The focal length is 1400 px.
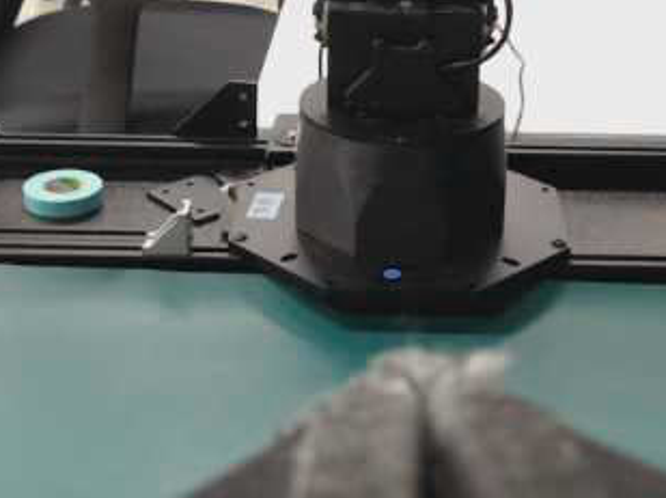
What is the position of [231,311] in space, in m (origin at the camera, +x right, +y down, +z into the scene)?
(-0.046, 0.028, 0.633)

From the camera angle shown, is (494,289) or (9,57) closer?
(494,289)

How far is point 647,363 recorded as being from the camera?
60.7 centimetres

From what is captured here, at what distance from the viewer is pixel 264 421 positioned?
555 mm

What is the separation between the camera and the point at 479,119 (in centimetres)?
61.4

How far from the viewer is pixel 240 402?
56.7cm

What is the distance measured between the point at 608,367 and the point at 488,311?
6.1cm

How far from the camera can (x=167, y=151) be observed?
754 mm

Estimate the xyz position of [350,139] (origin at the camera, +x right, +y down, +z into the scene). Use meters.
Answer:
(0.007, -0.047, 0.605)

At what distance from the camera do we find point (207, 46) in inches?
59.51

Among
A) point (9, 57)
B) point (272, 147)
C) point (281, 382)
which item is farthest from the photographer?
point (9, 57)

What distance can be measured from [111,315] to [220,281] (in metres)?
0.058

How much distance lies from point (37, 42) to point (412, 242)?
951 mm

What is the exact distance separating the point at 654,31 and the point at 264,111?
1.169 ft

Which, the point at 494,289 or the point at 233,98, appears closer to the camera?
the point at 494,289

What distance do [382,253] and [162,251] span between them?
0.111 metres

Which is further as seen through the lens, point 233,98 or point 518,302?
point 233,98

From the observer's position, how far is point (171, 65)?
1.453 metres

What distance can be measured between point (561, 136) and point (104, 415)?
1.169ft

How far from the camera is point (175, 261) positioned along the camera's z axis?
0.668m

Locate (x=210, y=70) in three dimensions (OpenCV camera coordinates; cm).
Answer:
(-12.5, -18.1, 144.4)

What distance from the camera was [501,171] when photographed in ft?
2.090

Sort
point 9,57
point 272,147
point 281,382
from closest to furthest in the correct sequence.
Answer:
point 281,382, point 272,147, point 9,57
